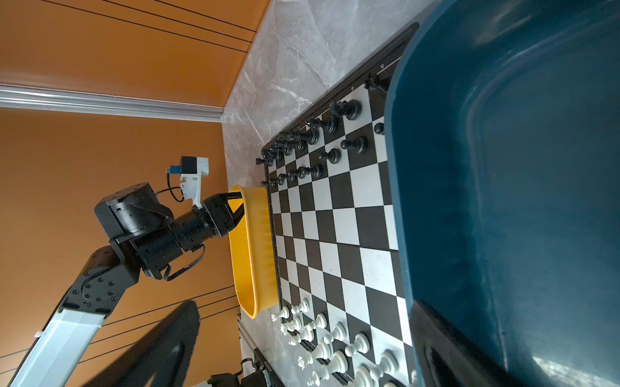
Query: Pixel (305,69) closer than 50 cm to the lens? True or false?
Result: true
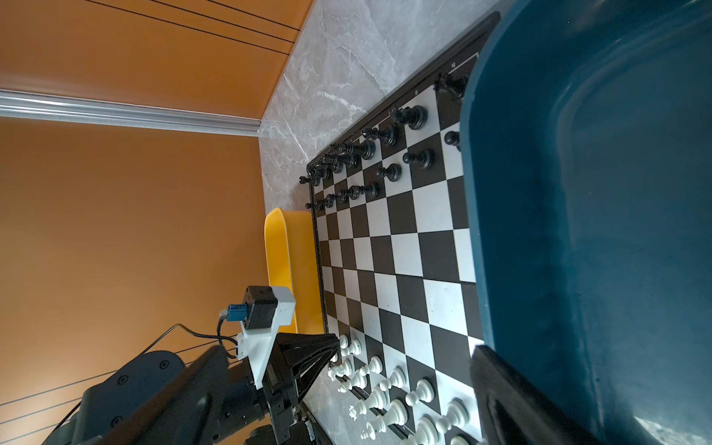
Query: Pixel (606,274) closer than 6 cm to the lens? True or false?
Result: false
